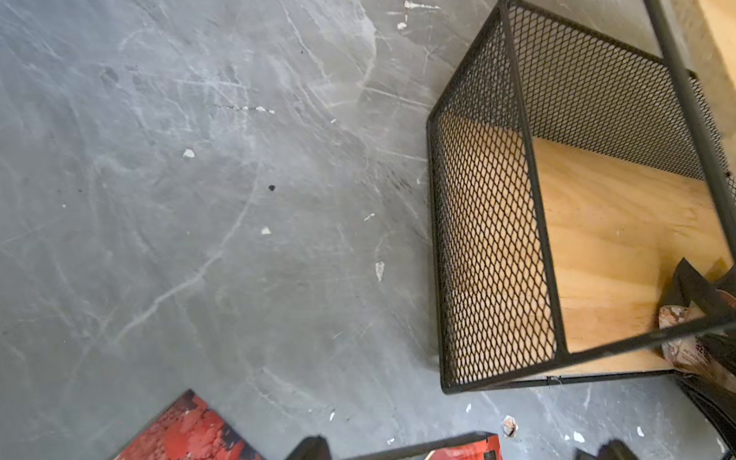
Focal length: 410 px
Q: distance between the spot at column 372, row 64 and the spot at column 693, row 96, in m?
=> Roughly 0.202 m in a straight line.
How far is the spot at column 108, row 76 located from the spot at column 86, row 375, in m?
=> About 0.125 m, straight-line.
For the spot at column 372, row 64 and the spot at column 284, row 176, which is farther from the camera?
=> The spot at column 372, row 64 lies farther out.
ok so the spot at column 693, row 96 and the spot at column 345, row 137, which one is further away from the camera in this shot
=> The spot at column 345, row 137 is the farther one.
Find the depth of the spot at column 33, row 402. In m, please.
=> Roughly 0.182 m from the viewpoint.
Find which of the spot at column 86, row 375 and the spot at column 108, row 76 lies farther from the camera.
=> The spot at column 108, row 76 is the farther one.
Straight-line distance, the spot at column 345, row 137 to the spot at column 284, row 176, in m?
=> roughly 0.043 m
